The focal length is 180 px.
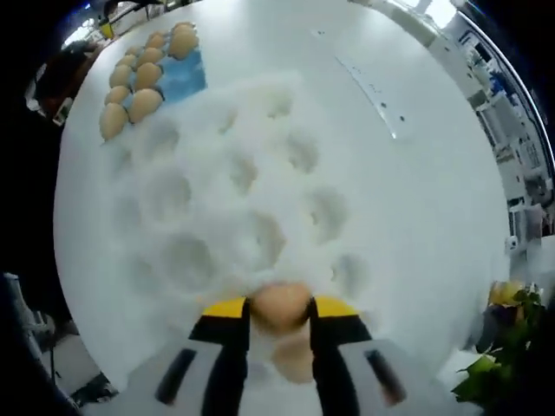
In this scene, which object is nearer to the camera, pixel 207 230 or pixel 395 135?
pixel 207 230

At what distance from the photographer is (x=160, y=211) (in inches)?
4.66

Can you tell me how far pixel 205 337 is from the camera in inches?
2.41

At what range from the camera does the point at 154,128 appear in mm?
121

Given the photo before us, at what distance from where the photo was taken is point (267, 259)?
0.412 ft

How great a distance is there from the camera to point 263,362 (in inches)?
4.96

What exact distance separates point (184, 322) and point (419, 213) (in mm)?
271

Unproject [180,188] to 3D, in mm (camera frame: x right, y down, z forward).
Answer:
(-73, -19, 120)

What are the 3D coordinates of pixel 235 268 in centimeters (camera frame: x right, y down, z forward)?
(-3.1, 3.8, 12.2)

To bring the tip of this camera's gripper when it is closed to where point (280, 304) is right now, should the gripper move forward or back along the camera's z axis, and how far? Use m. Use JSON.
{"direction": "back", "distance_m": 0.029}

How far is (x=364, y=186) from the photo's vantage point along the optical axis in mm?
162

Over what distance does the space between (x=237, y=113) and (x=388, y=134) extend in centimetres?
17.4

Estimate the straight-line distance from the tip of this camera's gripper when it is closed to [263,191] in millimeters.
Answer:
74

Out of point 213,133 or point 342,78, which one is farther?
point 342,78

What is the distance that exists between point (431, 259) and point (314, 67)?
0.952 ft

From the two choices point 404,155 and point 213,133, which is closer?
point 213,133

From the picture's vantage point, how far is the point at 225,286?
0.398 ft

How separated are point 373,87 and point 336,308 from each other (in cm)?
27.3

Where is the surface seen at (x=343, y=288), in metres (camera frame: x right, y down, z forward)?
(0.057, 0.067, 0.147)

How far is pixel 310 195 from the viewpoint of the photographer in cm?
13.7

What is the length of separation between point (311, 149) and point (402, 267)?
0.153 meters

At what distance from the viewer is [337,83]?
181 millimetres

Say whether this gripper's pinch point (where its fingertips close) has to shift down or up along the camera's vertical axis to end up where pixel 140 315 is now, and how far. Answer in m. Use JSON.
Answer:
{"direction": "down", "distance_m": 0.047}

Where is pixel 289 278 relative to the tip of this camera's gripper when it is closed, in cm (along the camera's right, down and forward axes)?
(-0.5, -0.8, -0.1)

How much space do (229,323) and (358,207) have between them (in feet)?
0.464
